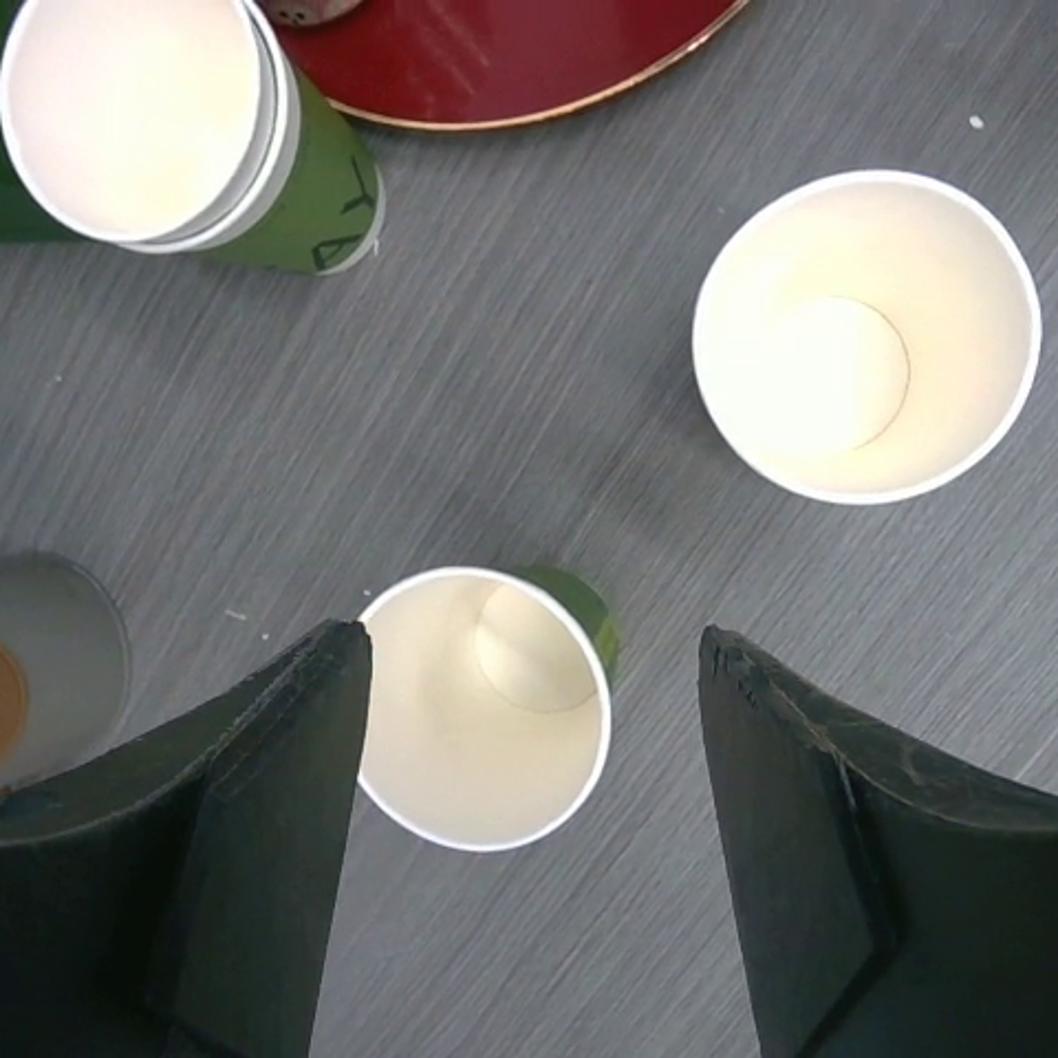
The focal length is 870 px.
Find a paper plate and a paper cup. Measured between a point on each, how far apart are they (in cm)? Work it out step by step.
Paper plate: at (413, 65), depth ≈ 35.5 cm
Paper cup: at (869, 329), depth ≈ 32.4 cm
Gap in the image plane ≈ 21.2 cm
Depth gap = 35.5 - 32.4 = 3.1 cm
Total distance = sqrt(gap in the image plane^2 + depth gap^2) = sqrt(21.2^2 + 3.1^2) = 21.4 cm
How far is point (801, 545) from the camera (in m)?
0.343
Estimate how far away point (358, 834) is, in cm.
39.7
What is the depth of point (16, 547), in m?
0.426
